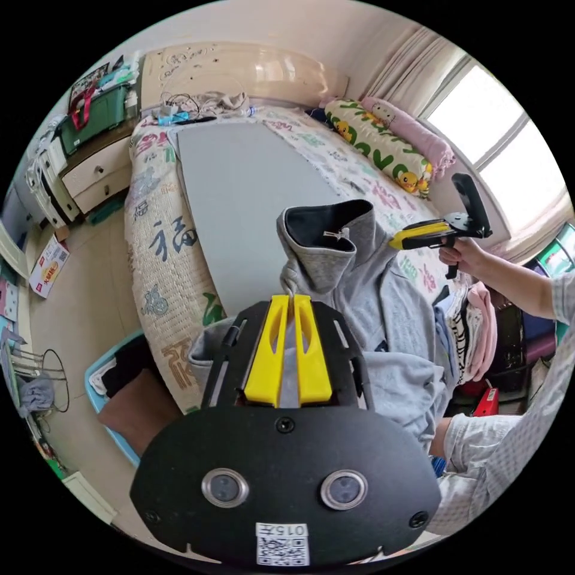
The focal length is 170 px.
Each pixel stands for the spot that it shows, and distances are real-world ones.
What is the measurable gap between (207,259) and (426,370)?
60.8 cm

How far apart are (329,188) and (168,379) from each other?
72.3 cm

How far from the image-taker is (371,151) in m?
0.857

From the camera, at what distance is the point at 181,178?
379 millimetres

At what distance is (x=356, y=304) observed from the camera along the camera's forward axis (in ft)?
1.232

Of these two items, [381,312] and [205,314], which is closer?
[205,314]

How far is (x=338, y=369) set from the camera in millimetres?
70

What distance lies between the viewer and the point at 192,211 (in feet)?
1.113

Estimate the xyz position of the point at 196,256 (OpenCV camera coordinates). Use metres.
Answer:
(-0.200, -0.079, 0.325)

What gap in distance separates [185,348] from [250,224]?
30.2cm

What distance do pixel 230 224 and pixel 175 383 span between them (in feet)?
1.173

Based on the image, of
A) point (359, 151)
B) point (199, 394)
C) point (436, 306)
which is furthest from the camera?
point (359, 151)

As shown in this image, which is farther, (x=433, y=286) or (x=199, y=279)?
(x=433, y=286)

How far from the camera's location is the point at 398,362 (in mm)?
335

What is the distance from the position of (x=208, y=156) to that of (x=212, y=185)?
0.648 feet

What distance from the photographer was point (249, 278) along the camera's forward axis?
329 millimetres

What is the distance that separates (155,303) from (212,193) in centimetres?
31.4

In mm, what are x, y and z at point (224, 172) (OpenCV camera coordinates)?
(-202, -376, 420)

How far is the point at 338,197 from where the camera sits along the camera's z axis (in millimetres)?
529

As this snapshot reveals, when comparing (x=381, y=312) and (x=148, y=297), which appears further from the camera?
(x=381, y=312)

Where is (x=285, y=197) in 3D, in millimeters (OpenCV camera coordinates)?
(-12, -278, 446)

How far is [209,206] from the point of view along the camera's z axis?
1.175ft

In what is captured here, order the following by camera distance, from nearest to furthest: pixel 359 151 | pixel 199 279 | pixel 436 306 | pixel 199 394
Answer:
pixel 199 394, pixel 199 279, pixel 436 306, pixel 359 151
